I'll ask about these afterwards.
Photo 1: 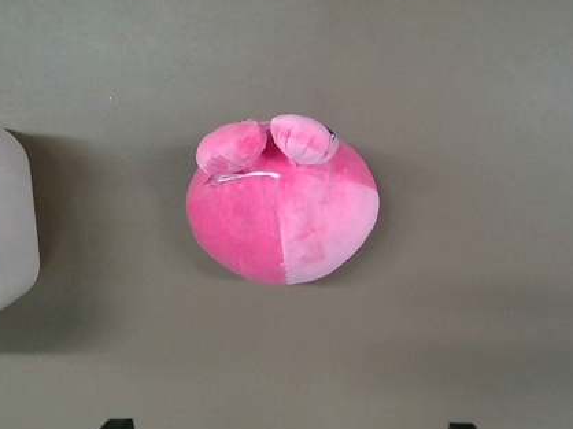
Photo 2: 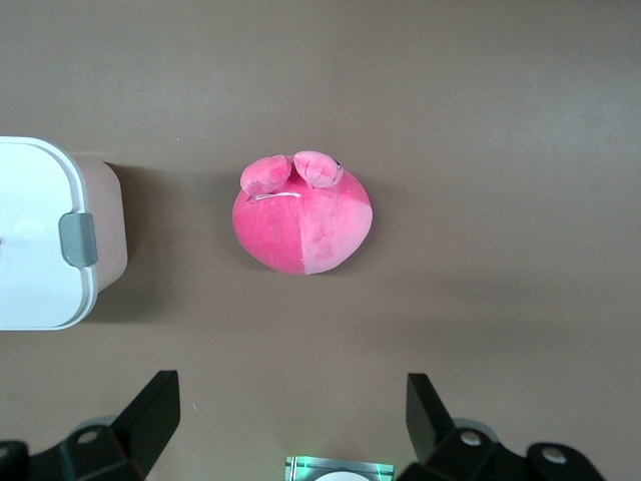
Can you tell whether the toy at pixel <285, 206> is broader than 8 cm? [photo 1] Yes
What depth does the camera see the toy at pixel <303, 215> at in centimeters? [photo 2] 46.1 cm
